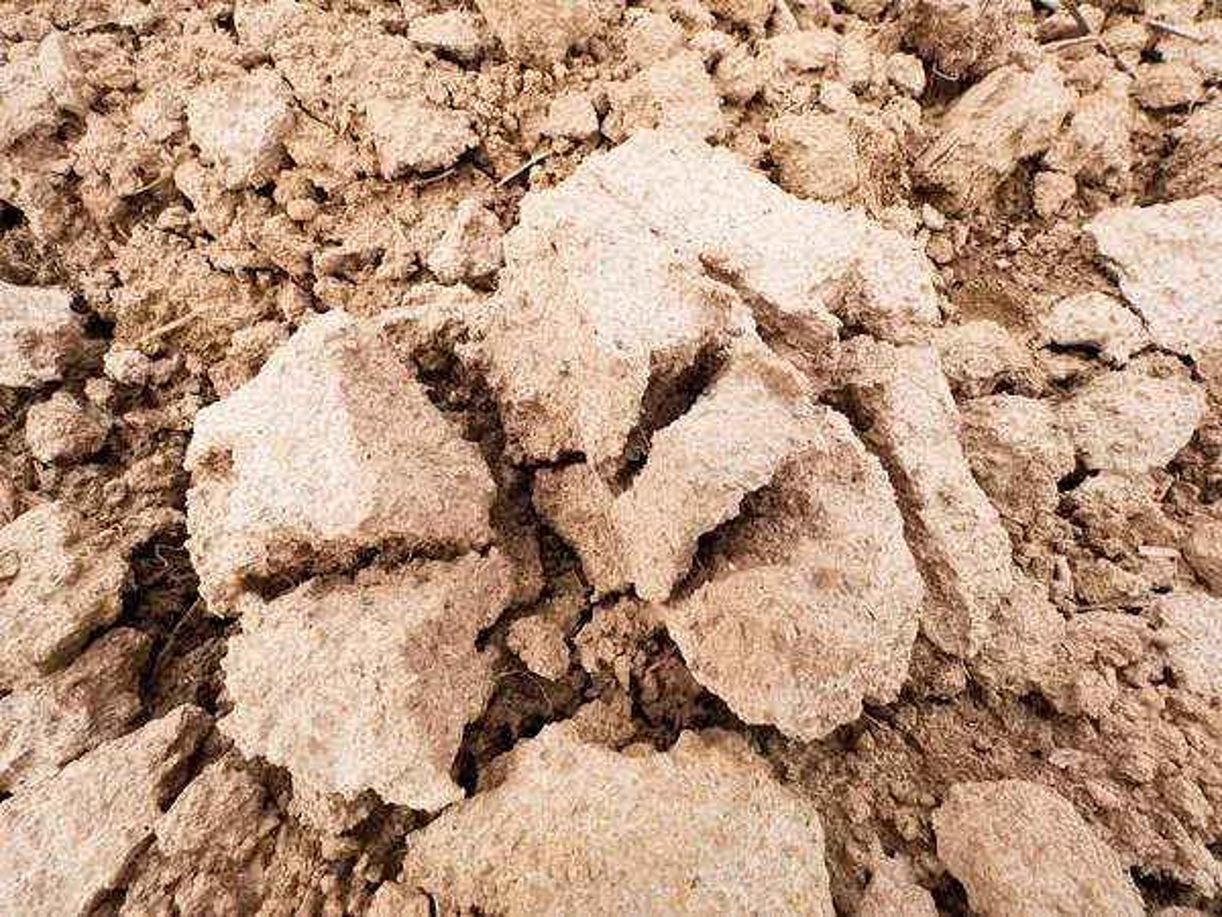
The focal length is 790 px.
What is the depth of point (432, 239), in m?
0.303
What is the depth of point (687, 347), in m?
0.242
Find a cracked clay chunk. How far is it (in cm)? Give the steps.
Position in the image: (770, 245)
Edges: (587, 159), (929, 327)
Size in pixels = √((929 − 587)² + (327 − 159)²) = 381 px
Real size ≈ 13.5 cm
Distance = focal length × real size ÷ size in pixels = 790 × 13.5 ÷ 381 = 28.0 cm
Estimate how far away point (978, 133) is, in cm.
33.6
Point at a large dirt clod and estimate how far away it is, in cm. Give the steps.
Position in the image: (326, 467)
Edges: (192, 508), (457, 430)
Size in pixels = √((457 − 192)² + (508 − 430)²) = 276 px
Real size ≈ 8.7 cm
Distance = focal length × real size ÷ size in pixels = 790 × 8.7 ÷ 276 = 24.9 cm
